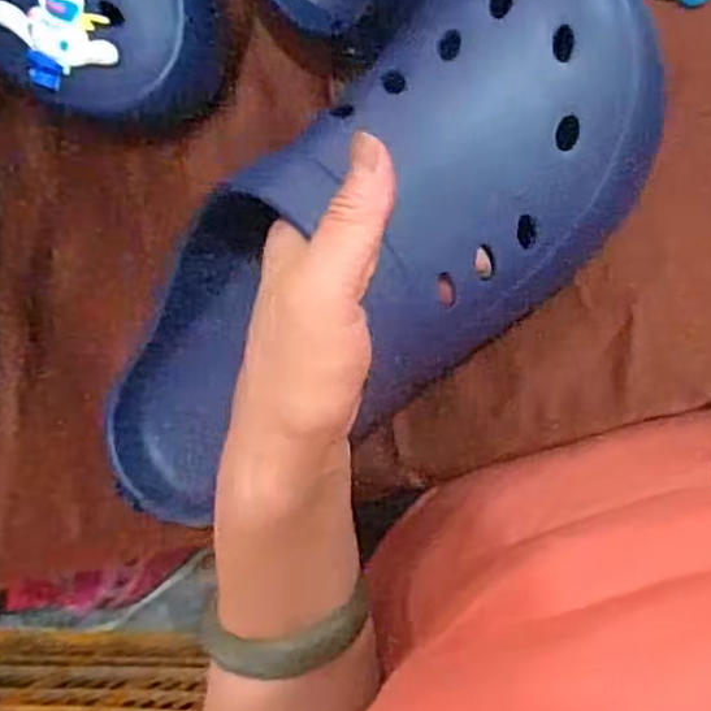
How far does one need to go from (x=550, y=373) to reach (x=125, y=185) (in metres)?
0.23

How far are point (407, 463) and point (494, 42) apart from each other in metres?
0.20

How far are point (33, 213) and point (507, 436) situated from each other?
0.27m

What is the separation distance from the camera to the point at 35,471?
44.2 cm

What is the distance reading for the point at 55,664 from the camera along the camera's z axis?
984mm

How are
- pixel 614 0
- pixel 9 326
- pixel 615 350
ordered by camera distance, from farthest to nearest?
pixel 9 326, pixel 615 350, pixel 614 0

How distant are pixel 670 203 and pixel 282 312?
7.93 inches

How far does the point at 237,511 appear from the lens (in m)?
0.30

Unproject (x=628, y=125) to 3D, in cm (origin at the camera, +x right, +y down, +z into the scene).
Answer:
(10.9, -9.2, 29.7)

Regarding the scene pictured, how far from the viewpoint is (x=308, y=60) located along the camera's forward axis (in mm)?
417

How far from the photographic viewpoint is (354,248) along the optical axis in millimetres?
268

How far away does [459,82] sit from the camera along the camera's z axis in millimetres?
297

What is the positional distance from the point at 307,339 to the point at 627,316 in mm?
167

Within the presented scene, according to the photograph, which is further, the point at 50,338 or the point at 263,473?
the point at 50,338

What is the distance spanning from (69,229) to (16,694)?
2.075 ft

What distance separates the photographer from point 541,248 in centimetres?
30.6

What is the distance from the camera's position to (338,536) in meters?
0.33

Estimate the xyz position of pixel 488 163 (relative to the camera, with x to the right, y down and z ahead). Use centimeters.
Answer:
(5.2, -7.4, 29.9)

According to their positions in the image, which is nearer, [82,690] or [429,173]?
[429,173]

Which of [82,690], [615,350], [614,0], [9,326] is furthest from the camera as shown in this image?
[82,690]

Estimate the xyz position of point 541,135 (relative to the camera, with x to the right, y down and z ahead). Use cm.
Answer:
(7.3, -8.5, 29.7)

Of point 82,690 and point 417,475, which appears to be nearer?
point 417,475

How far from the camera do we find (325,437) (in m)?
0.29
